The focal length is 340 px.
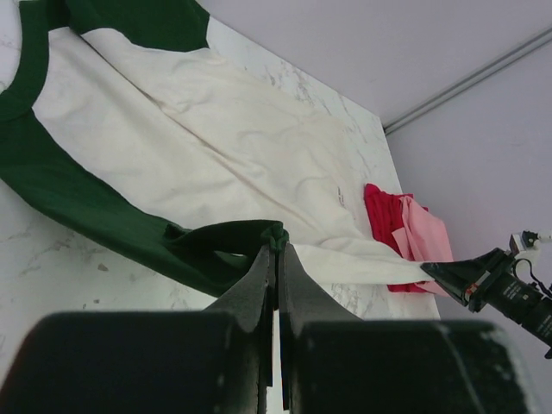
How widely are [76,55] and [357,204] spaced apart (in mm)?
559

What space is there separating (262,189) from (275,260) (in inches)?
16.76

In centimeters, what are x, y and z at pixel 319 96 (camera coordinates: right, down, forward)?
(9.2, -26.9, 80.8)

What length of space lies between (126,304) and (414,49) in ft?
2.61

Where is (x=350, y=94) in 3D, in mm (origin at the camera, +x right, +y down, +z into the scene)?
(187, -306, 905)

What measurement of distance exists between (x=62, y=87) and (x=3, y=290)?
0.758ft

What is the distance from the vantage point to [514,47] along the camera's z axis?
821 millimetres

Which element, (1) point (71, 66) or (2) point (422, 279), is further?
(2) point (422, 279)

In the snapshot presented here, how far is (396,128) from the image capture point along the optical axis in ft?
3.42

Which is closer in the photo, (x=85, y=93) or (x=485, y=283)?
(x=85, y=93)

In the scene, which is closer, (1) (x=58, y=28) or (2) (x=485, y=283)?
(1) (x=58, y=28)

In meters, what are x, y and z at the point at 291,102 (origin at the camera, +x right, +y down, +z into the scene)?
(0.023, -0.222, 0.706)

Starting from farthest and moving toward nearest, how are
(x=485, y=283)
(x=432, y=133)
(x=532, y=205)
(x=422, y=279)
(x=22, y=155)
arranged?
(x=432, y=133)
(x=532, y=205)
(x=422, y=279)
(x=485, y=283)
(x=22, y=155)

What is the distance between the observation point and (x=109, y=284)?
1.126ft

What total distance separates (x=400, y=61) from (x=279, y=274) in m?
0.85

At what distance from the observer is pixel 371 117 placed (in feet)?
3.20

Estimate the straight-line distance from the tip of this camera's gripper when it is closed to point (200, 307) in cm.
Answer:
28.8

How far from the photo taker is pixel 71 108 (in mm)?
381

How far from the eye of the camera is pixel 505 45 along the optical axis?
0.81 m

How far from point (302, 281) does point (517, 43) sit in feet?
3.29

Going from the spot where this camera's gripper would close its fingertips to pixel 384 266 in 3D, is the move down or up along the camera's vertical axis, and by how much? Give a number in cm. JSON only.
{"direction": "down", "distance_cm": 7.6}

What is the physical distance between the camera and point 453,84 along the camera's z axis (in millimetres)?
918

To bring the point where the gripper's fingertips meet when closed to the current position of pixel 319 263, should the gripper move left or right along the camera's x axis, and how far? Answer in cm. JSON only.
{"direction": "right", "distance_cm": 6.0}

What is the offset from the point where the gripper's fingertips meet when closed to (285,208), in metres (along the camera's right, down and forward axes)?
(0.010, -0.019, 0.419)

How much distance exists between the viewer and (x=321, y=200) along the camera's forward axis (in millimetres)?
646

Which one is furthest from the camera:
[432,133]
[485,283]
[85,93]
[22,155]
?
[432,133]

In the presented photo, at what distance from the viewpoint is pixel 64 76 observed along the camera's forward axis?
0.39 m
